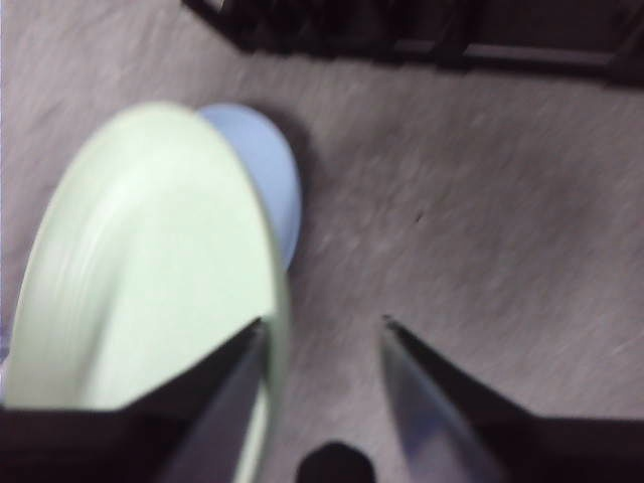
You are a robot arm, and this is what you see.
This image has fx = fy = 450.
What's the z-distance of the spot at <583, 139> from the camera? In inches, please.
11.4 inches

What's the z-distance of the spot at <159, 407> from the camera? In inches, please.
3.2 inches

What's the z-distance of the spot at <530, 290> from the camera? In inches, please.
11.5 inches

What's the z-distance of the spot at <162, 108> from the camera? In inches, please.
7.6 inches

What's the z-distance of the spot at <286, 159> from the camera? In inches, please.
14.5 inches

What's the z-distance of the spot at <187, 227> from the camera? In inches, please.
6.9 inches

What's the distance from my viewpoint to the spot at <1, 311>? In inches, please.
21.4 inches

